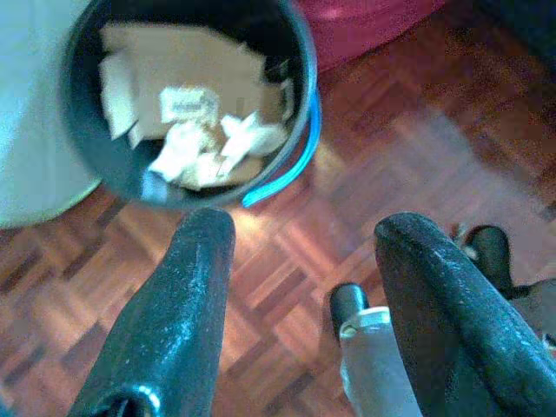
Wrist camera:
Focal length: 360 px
### Ranking the parquet floor at 418,148 and the bin at 187,96 by distance from the camera, which comes out farther?
The parquet floor

### How far do you reckon point 112,301 is from the parquet floor at 418,148 in cm?
65.6cm

### Which one is more distant from the lens: point 370,195 or point 223,113?
Point 370,195

### If I'm looking through this camera, how far away is point 33,339 in cm?
70.4cm

